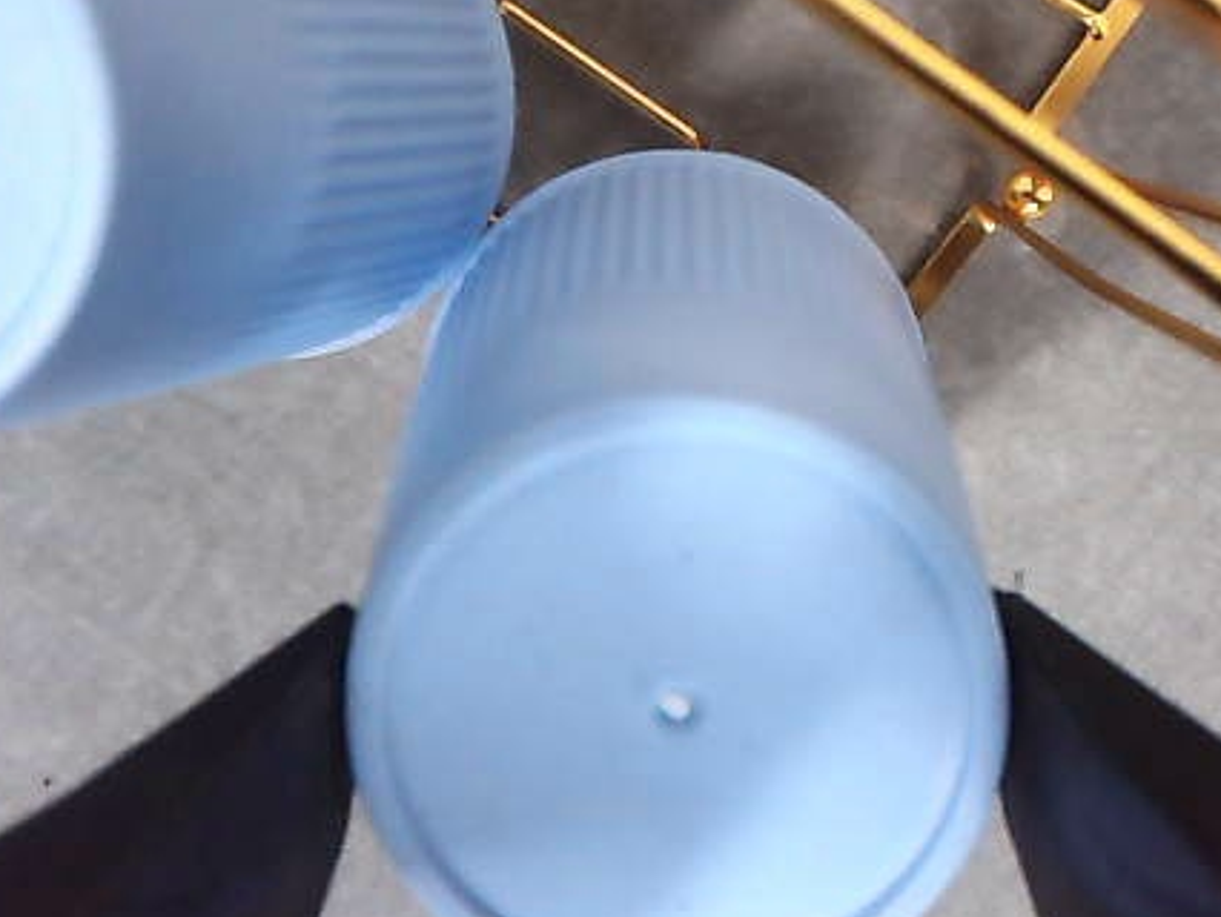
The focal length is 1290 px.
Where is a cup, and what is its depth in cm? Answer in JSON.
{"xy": [677, 669], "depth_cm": 10.7}
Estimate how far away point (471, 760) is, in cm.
10.8
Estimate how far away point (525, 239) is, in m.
0.143
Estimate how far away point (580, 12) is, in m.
0.239
